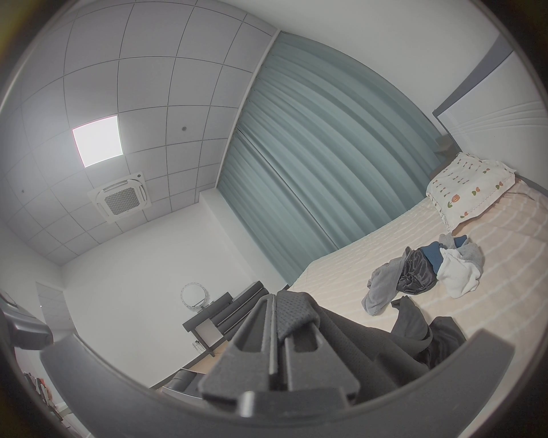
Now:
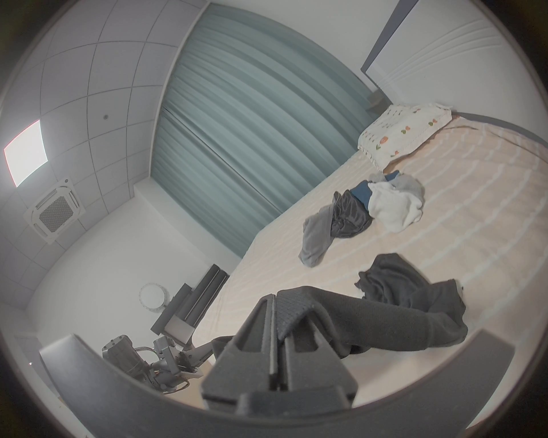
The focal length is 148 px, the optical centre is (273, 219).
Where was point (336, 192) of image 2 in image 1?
[408, 248]
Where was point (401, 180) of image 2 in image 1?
[467, 249]
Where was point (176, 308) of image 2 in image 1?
[212, 313]
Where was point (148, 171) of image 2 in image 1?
[215, 182]
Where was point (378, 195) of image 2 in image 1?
[448, 262]
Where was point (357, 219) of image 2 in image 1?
[424, 279]
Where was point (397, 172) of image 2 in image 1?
[465, 237]
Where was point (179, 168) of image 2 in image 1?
[245, 186]
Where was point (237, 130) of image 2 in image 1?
[307, 160]
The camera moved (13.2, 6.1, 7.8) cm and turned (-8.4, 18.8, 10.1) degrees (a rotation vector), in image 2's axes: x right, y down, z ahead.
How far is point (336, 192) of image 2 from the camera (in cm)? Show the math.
Match in image 1: (408, 248)
Lens distortion: too large to triangulate
Depth by eye: about 57.2 cm
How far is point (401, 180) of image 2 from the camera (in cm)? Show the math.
Match in image 1: (467, 249)
Lens distortion: too large to triangulate
Depth by eye: about 34.5 cm
